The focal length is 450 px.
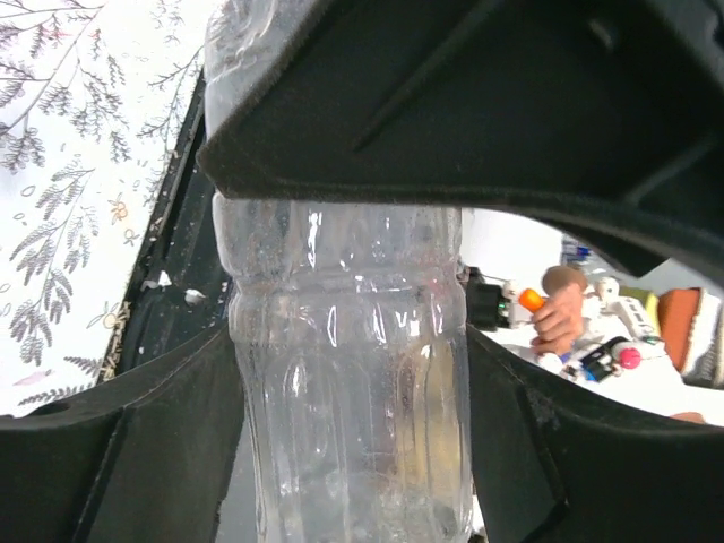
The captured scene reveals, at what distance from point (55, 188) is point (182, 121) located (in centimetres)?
9.8

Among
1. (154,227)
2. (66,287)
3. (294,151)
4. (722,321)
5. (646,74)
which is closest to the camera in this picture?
(646,74)

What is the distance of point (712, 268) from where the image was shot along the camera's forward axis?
0.066m

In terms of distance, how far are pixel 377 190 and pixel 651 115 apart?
0.046 m

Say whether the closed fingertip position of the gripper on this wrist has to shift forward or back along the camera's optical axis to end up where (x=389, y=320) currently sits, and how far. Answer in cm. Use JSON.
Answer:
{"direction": "back", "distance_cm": 4.2}

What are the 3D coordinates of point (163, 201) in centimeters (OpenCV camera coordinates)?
(-12.3, -4.8, 28.6)

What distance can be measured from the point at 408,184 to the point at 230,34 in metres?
0.069

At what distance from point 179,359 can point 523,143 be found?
86 millimetres

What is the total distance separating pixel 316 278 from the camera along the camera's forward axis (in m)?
0.107

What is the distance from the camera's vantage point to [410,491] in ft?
0.356

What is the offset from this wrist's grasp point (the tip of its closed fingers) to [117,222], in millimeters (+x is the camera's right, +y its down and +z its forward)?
(-135, -49, 106)

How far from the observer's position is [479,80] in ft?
0.233

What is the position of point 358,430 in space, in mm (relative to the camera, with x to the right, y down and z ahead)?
(1, 37, 105)

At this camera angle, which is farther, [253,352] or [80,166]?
[80,166]

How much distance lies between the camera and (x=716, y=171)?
0.216ft

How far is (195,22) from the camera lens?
0.294 m

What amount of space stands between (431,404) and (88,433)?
77mm

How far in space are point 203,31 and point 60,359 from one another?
0.749 ft

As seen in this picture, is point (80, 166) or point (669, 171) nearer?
point (669, 171)

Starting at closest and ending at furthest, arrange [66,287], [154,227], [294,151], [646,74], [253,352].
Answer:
1. [646,74]
2. [294,151]
3. [253,352]
4. [66,287]
5. [154,227]

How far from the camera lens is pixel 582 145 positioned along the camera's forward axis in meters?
0.070

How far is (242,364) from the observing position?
4.58 inches

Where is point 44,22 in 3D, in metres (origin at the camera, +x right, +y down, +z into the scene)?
(-0.150, -0.124, 0.214)

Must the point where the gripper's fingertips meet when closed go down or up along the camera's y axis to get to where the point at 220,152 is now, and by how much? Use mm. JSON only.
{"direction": "up", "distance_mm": 44}

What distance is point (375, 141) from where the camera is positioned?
0.278 ft

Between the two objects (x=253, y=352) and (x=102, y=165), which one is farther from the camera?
(x=102, y=165)

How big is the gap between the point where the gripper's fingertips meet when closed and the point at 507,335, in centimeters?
95.1
